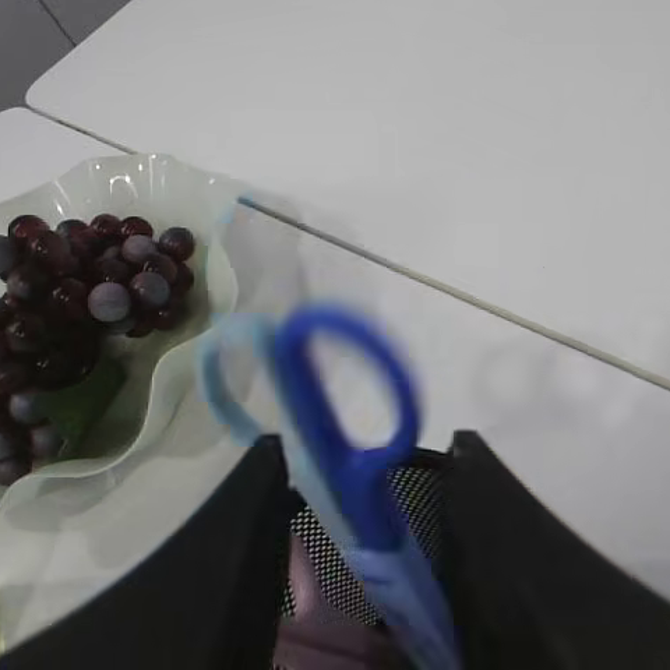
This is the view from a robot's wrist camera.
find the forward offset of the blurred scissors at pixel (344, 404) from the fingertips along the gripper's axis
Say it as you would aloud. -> Seventeen centimetres
